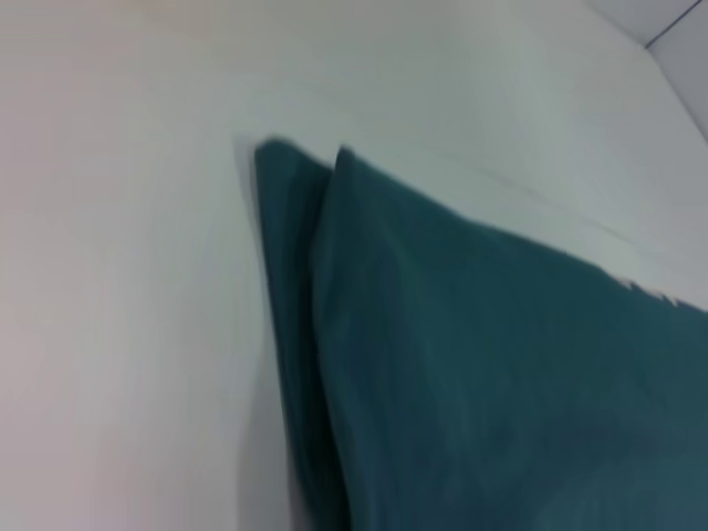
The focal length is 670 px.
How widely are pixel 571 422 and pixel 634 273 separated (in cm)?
23.4

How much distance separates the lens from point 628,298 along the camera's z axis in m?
0.518

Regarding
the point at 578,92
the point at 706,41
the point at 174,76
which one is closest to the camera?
the point at 174,76

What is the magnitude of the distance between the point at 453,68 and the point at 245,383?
0.403m

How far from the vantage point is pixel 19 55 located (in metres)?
0.283

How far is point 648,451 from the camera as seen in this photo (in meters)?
0.410

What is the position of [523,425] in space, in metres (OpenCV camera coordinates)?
(0.090, 0.080, 0.346)

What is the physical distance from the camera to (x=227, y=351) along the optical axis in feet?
0.859

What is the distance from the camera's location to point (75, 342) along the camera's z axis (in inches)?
8.87

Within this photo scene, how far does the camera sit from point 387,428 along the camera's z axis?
28.1cm

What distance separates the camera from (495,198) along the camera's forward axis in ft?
1.580

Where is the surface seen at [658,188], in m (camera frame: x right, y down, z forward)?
(0.344, -0.090, 0.750)

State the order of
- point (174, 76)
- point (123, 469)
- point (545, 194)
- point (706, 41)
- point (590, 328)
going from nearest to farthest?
point (123, 469)
point (174, 76)
point (590, 328)
point (545, 194)
point (706, 41)

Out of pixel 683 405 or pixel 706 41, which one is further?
pixel 706 41

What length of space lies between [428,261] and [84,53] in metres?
0.198

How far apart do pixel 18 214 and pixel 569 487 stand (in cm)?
27.8

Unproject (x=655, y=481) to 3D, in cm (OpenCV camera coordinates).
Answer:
(17.9, 12.3, 39.6)

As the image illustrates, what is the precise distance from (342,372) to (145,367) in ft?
0.272

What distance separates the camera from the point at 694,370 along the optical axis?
1.691 feet

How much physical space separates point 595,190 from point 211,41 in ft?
1.280

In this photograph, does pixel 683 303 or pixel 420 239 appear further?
pixel 683 303

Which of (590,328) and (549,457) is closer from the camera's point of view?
(549,457)

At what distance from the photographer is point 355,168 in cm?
36.9
